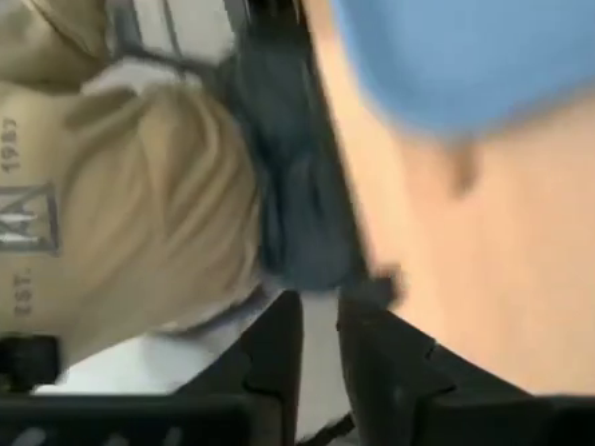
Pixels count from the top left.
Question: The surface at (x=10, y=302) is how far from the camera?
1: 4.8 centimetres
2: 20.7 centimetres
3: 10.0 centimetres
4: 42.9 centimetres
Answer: 4

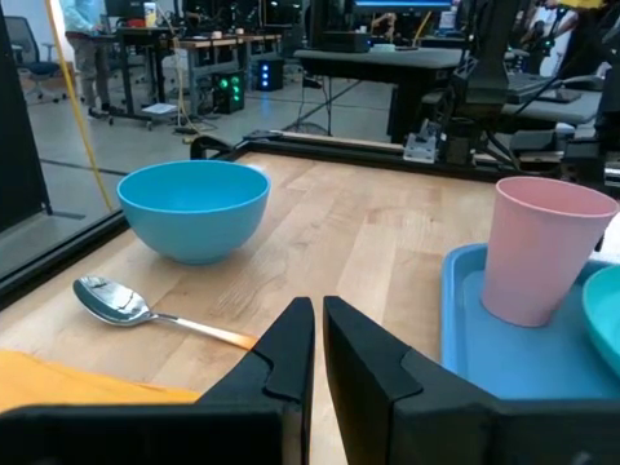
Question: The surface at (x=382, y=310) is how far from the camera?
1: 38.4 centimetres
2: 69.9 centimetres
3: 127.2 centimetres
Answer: 1

